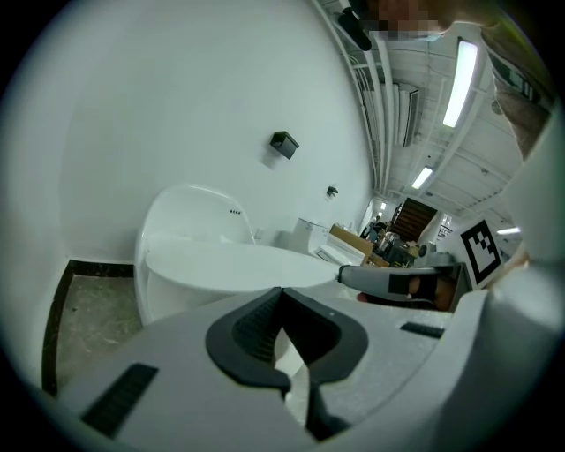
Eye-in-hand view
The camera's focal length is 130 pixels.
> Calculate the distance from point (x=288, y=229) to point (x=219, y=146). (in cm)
They're about 99.8cm apart.
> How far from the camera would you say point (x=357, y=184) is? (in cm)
Roughly 269.1cm from the viewpoint.
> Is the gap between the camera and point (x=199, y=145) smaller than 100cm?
Yes
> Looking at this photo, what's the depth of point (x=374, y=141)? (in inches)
90.0in or so.
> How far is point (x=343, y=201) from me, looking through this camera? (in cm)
Approximately 242.5cm.
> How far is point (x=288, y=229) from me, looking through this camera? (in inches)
The depth is 55.1in.
